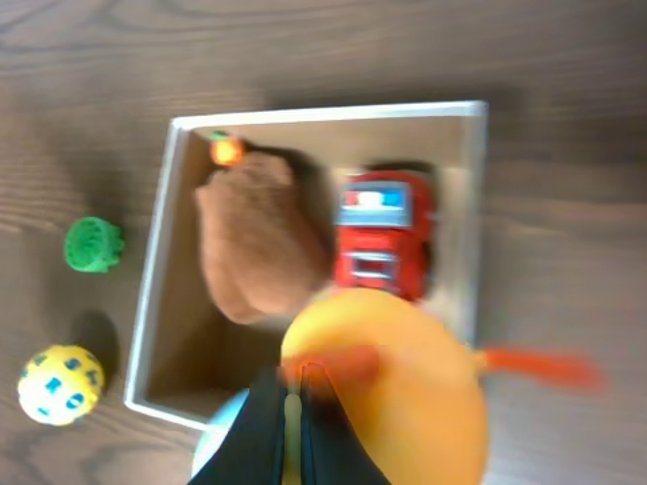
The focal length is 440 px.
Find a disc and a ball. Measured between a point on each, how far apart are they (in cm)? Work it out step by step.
Disc: pixel (93, 243), depth ≈ 40.1 cm
Ball: pixel (59, 384), depth ≈ 35.2 cm
Offset in the image plane ≈ 11.5 cm
Depth offset = 40.1 - 35.2 = 4.9 cm
Straight-line distance = √(offset in the image plane² + depth offset²) = √(11.5² + 4.9²) = 12.5 cm
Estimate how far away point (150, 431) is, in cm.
37.3
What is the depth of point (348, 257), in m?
0.267
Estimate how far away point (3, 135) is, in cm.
51.8
